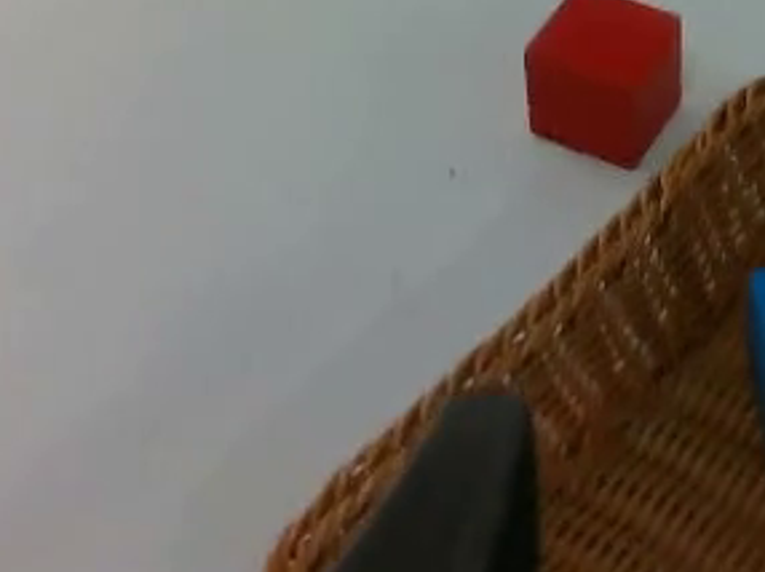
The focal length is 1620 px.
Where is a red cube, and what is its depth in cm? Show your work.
Position in the image: (605, 52)
Opposite edges: (578, 148), (627, 1)
Size in the image = sqrt((627 - 578)^2 + (148 - 1)^2) = 155 px
Actual size ≈ 6.4 cm
Depth = focal length * actual size / size in the image = 1620 * 6.4 / 155 = 66.9 cm
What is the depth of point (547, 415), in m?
0.54
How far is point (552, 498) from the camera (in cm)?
53.7
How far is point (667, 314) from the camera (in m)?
0.58
